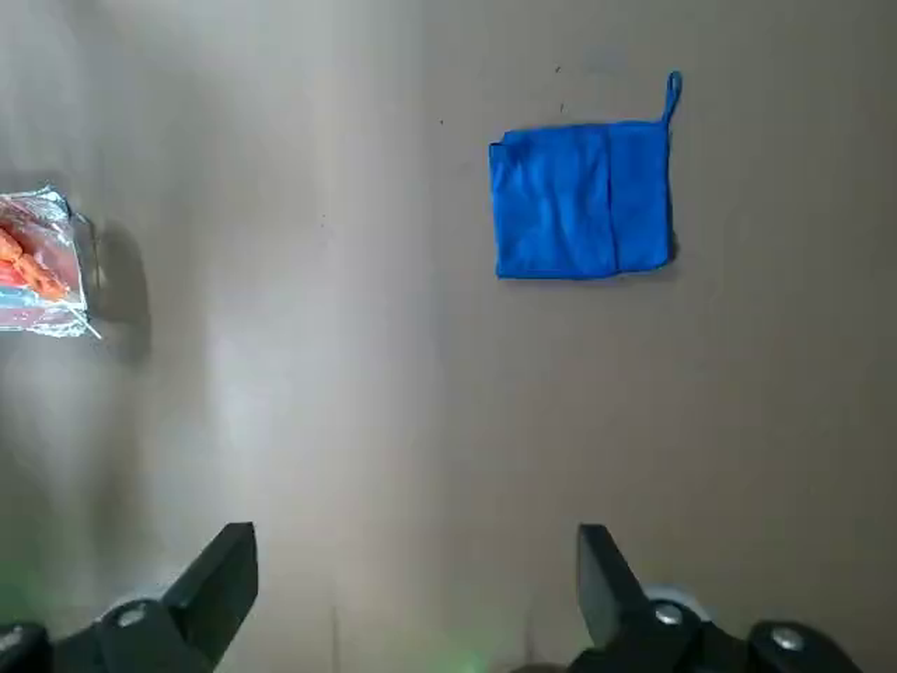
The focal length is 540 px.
The lateral and vertical move bringing the gripper in line with the bright blue cloth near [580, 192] is 135 millimetres right and 153 millimetres up.
The bright blue cloth appears at a camera distance of 530 millimetres.
